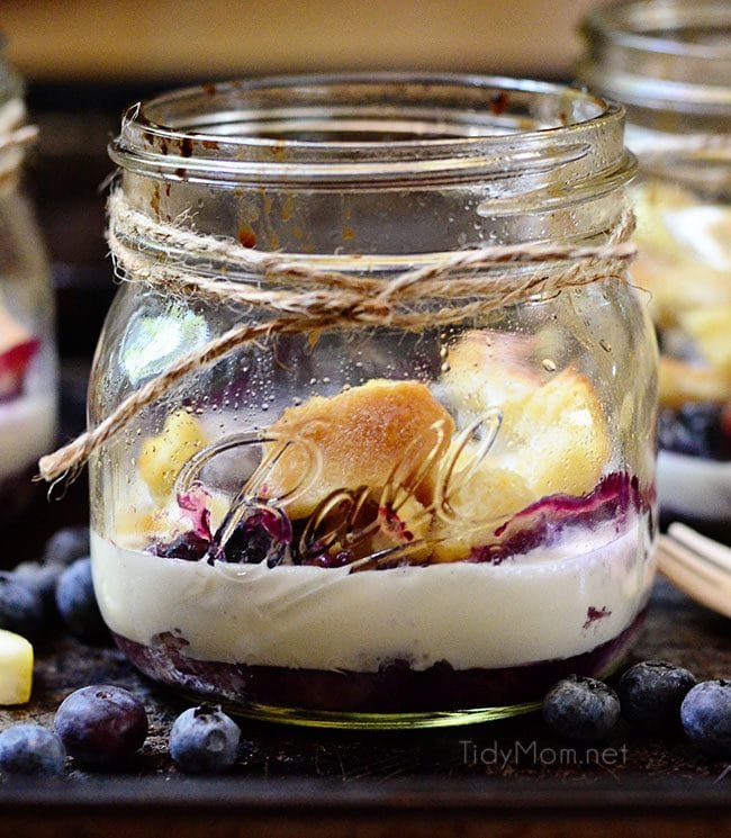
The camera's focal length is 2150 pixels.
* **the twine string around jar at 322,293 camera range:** 341 millimetres.
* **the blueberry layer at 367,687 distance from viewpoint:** 350 millimetres.
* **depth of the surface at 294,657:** 350 millimetres.
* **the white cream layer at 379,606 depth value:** 344 millimetres.
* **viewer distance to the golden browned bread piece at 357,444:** 344 millimetres.
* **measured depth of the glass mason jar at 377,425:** 343 millimetres.
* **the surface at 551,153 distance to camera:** 350 millimetres.
